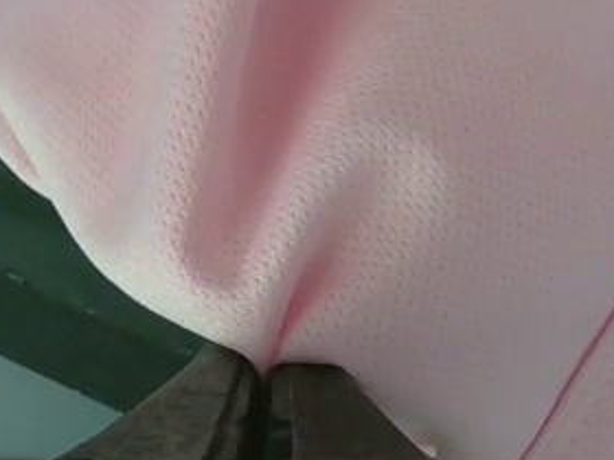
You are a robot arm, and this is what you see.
Input: what's the real distance the surface at (53, 272) to the surface at (590, 104)
Output: 23.3 cm
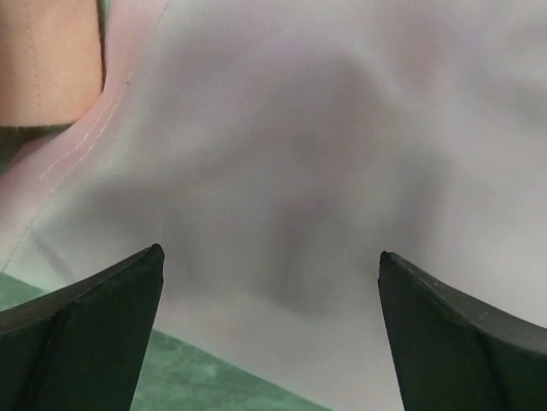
Input: what's the real distance the surface at (109, 99) to the surface at (257, 219)
Output: 6.9 cm
